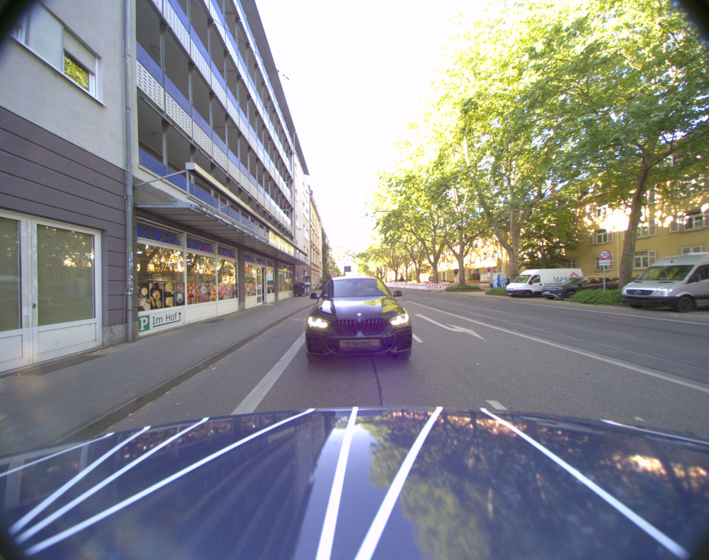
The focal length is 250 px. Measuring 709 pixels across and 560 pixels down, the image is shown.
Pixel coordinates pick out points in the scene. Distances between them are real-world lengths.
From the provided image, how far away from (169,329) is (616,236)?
3763cm

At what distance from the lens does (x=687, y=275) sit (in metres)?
10.9

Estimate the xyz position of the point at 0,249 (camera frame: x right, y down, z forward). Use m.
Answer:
(-5.31, -0.50, 3.72)

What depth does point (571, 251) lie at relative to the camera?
30.8 metres

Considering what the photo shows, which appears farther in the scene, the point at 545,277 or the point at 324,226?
the point at 324,226

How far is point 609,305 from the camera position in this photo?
1376 centimetres

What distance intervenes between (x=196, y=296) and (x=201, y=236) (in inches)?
82.6

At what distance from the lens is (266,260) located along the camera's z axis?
16.3 metres

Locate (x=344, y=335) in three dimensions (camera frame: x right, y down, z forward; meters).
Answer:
(-0.20, 0.91, 4.30)

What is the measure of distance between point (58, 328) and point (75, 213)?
2.11 metres

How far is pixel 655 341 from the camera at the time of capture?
20.1 ft

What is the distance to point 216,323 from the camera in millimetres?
9445

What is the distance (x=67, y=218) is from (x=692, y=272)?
2086 centimetres

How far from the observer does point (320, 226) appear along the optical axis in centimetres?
5317

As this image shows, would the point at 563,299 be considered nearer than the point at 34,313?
No

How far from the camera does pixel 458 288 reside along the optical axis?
1316 inches

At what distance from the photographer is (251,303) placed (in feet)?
44.1

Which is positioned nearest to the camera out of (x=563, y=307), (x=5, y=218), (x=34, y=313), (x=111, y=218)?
(x=5, y=218)

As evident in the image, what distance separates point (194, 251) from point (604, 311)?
19261 millimetres

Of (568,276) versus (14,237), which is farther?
(568,276)

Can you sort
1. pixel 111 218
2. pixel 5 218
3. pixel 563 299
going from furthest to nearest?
pixel 563 299 > pixel 111 218 > pixel 5 218

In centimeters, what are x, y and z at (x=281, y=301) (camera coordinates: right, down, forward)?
(-582, 144, 1961)

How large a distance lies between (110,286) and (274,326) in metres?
4.74
